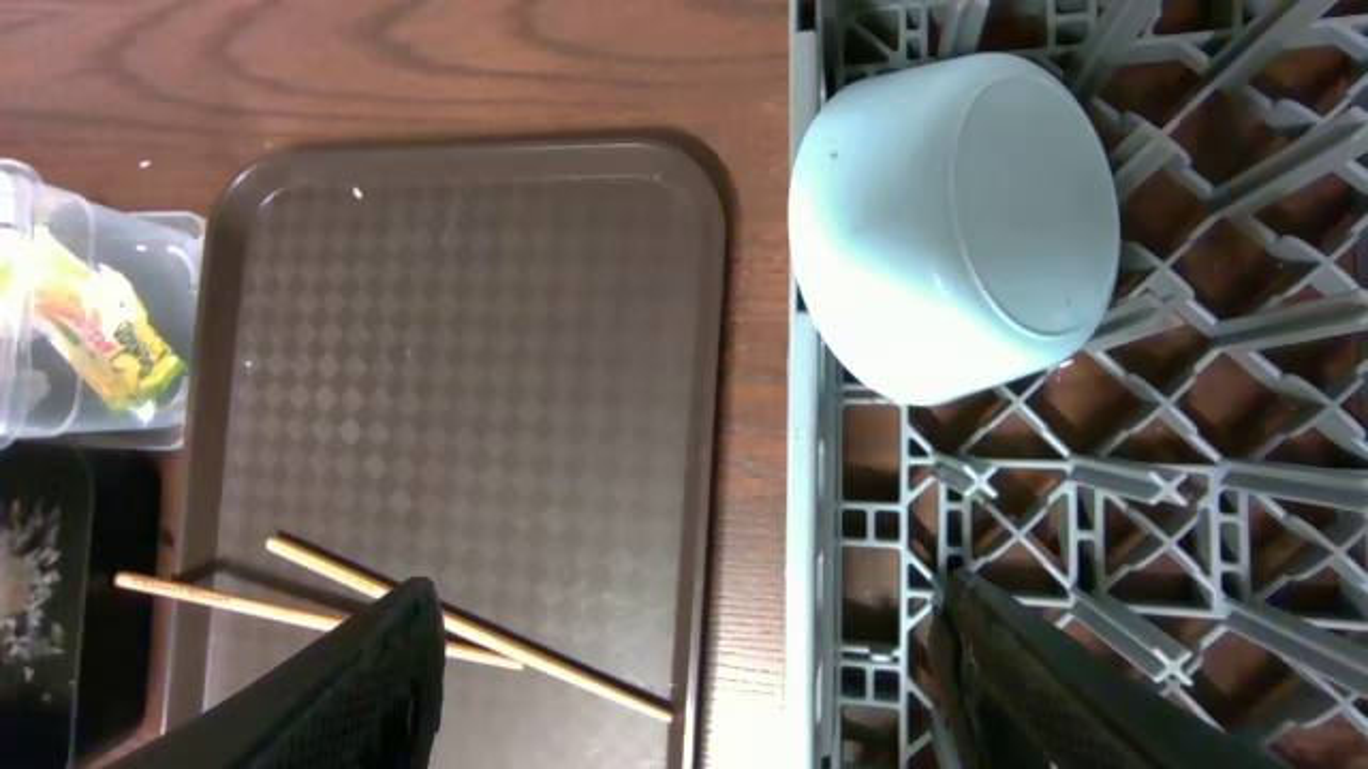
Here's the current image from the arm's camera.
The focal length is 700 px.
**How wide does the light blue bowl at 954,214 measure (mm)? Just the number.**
110

